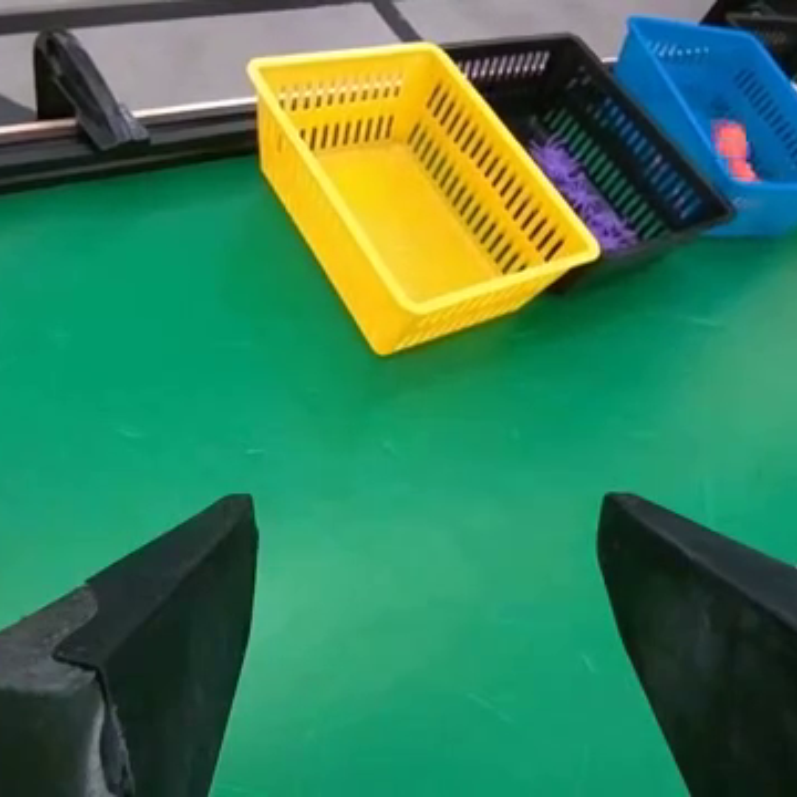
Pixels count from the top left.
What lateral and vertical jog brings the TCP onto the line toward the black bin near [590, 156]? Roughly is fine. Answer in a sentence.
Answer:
The move is 12 centimetres right and 5 centimetres up.
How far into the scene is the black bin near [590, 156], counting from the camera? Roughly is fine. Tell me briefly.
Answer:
Close to 43 centimetres.
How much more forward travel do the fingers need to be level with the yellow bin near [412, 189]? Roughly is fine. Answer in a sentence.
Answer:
That'd be 30 centimetres.
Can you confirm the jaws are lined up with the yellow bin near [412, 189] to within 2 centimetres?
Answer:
no
